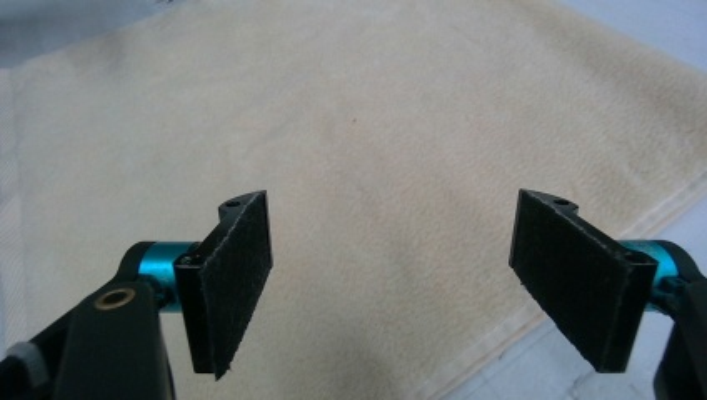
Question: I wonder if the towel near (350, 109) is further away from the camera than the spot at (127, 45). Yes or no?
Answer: no

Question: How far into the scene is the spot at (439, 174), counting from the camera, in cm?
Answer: 20 cm

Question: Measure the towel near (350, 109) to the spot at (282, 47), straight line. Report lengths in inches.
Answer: 4 in

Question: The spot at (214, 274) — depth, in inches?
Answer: 3 in

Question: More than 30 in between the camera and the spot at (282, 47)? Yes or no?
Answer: no

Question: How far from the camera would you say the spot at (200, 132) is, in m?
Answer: 0.23 m

